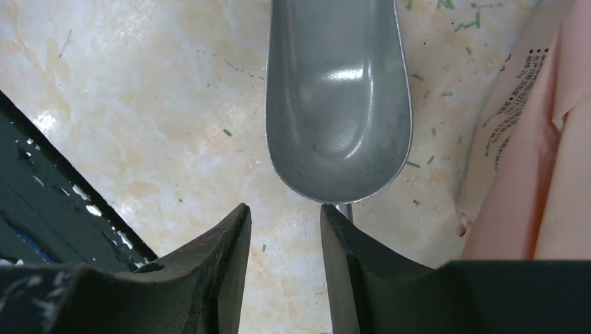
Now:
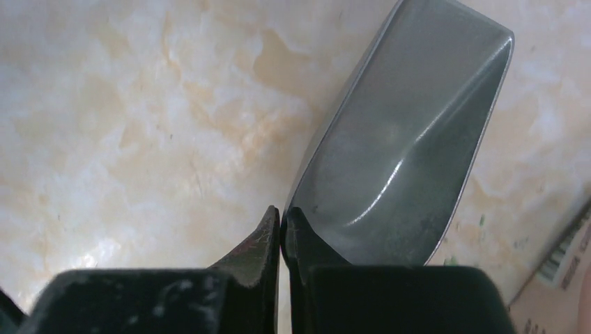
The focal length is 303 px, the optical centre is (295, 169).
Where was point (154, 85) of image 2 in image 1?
out of view
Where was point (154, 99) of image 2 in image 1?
out of view
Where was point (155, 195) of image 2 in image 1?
out of view
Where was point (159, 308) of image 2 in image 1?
on the gripper
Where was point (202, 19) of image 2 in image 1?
out of view
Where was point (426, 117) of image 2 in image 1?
out of view
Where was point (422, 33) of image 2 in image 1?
out of view
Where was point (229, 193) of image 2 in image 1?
out of view
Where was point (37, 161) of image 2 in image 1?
out of view
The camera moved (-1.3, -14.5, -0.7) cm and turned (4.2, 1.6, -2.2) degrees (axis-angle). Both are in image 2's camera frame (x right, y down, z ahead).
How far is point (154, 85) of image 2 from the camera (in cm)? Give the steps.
Same point in image 1: out of view, so can't triangulate
Depth by eye: about 17.7 cm
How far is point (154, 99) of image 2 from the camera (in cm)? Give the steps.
Same point in image 1: out of view, so can't triangulate
Depth by eye: about 17.9 cm
